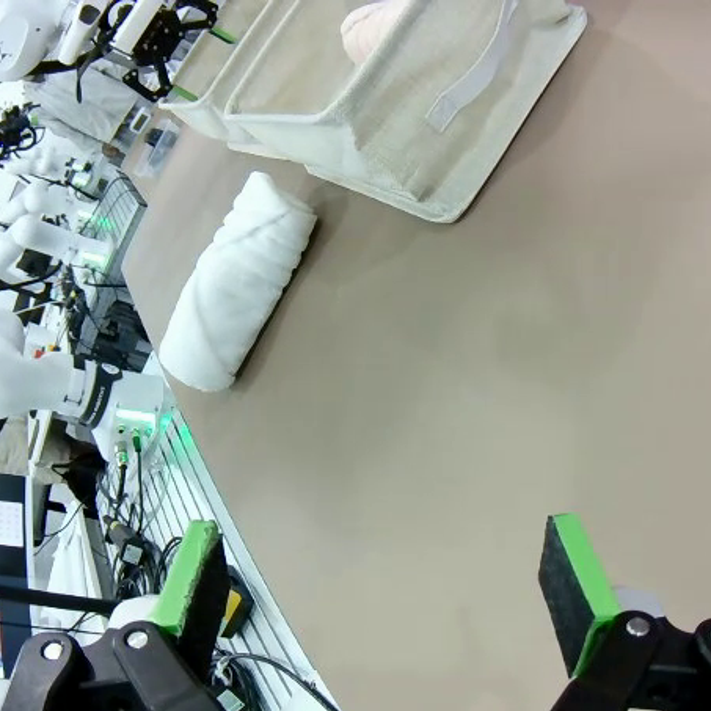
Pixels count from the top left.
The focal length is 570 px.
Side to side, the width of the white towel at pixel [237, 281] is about 88 mm.
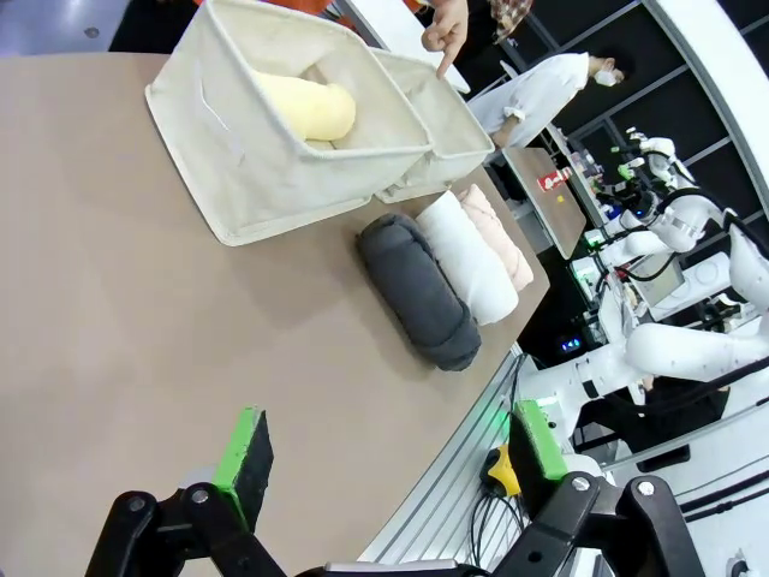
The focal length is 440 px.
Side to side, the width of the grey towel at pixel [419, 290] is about 81 mm.
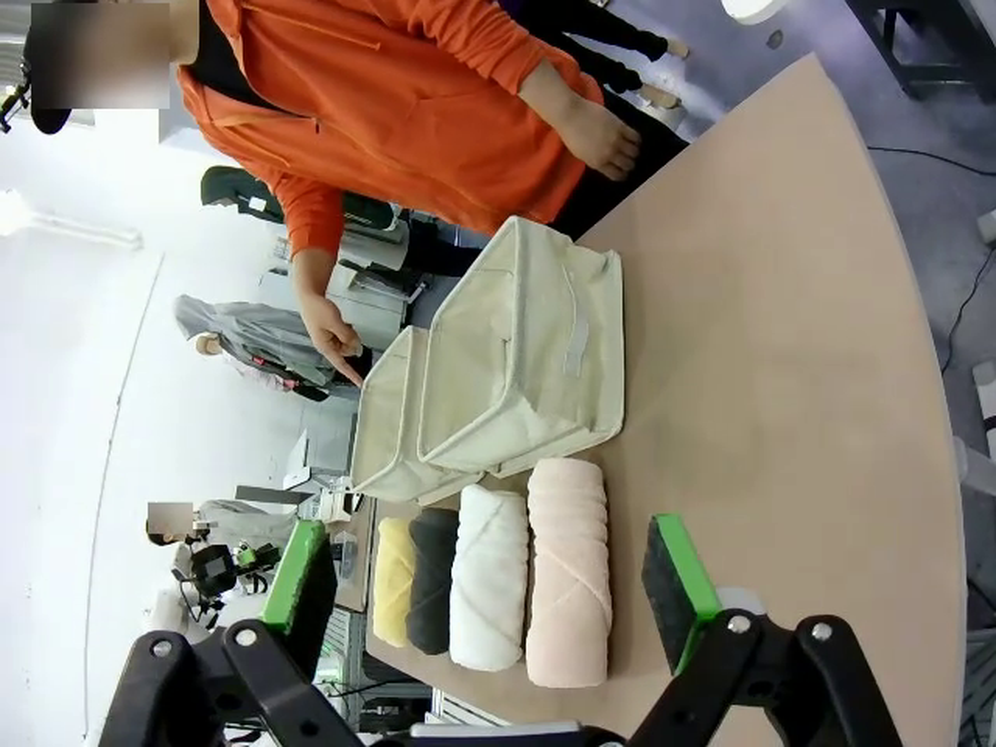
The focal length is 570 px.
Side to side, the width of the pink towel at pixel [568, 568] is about 71 mm.
